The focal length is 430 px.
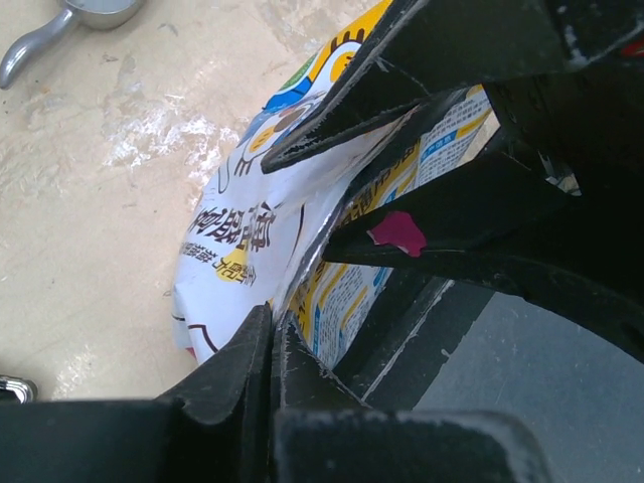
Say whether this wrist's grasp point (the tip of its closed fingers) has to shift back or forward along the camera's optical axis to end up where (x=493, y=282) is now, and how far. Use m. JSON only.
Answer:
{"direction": "back", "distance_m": 0.020}

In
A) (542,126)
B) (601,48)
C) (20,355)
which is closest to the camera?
(601,48)

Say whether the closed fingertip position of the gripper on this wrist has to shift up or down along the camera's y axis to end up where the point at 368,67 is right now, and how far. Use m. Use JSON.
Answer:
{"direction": "up", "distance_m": 0.067}

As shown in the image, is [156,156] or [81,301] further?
[156,156]

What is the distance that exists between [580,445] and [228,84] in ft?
1.81

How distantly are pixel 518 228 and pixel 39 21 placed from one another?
474 millimetres

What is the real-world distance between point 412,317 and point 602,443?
276 millimetres

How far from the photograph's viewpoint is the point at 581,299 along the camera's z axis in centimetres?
10.2

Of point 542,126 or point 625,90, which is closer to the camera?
point 625,90

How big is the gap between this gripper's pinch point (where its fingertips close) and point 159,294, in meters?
0.28

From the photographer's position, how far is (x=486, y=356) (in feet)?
1.57

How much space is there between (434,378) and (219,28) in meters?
0.43

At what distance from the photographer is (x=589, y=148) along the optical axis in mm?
100

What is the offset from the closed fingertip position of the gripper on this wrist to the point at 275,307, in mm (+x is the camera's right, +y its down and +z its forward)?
(1, -5, -10)

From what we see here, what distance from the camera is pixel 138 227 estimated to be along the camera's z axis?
391 mm

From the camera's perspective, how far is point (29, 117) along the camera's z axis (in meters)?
0.38

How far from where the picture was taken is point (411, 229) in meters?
0.14

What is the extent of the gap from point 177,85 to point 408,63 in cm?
38.9

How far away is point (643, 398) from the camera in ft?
1.76

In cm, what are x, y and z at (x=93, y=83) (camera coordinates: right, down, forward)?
(-22.0, -15.2, 40.1)

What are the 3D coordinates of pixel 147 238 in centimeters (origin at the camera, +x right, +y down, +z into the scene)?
(-16.3, -0.2, 39.2)

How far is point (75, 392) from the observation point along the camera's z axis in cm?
35.2

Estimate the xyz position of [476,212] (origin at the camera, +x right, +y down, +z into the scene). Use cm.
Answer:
(4.4, -0.8, 12.6)

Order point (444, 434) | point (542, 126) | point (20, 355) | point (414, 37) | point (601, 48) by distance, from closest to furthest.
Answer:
point (444, 434)
point (601, 48)
point (414, 37)
point (542, 126)
point (20, 355)

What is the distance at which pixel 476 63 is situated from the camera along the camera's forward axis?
3.17 inches
